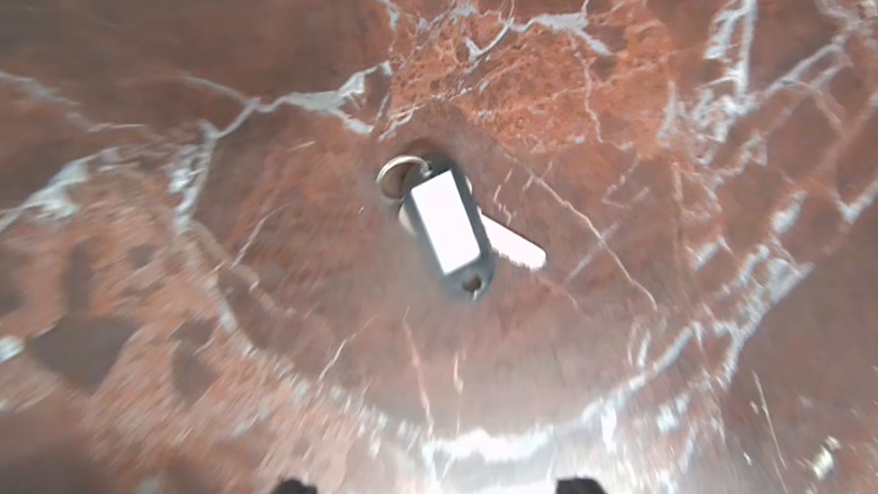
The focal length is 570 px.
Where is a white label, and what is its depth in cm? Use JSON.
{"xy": [435, 196], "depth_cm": 18.7}
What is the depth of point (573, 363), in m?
0.20
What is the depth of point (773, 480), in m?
0.22
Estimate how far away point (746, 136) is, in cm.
21.2
